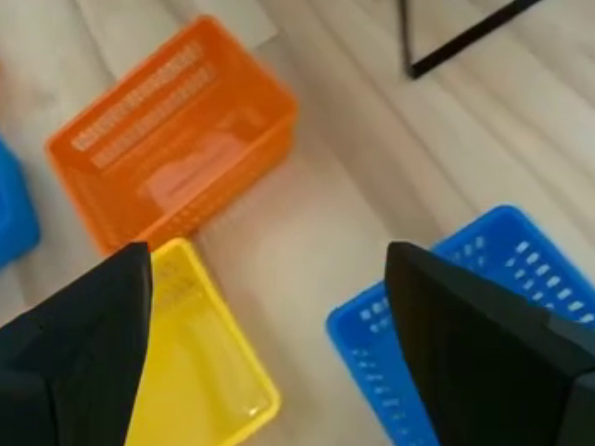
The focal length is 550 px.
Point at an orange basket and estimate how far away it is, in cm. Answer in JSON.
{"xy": [178, 150], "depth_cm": 42.1}
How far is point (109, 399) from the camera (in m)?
0.078
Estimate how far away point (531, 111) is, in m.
0.346
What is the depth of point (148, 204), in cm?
41.1
